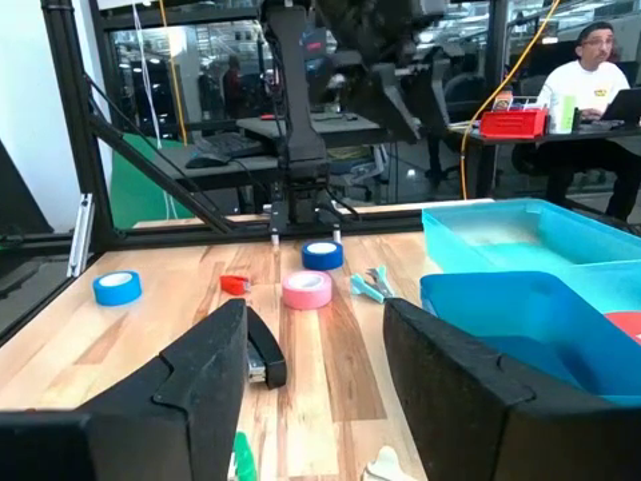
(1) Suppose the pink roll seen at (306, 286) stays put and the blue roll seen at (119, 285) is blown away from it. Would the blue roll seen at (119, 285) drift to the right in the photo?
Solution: no
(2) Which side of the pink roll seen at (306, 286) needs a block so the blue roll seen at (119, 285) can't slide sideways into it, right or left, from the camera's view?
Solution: left
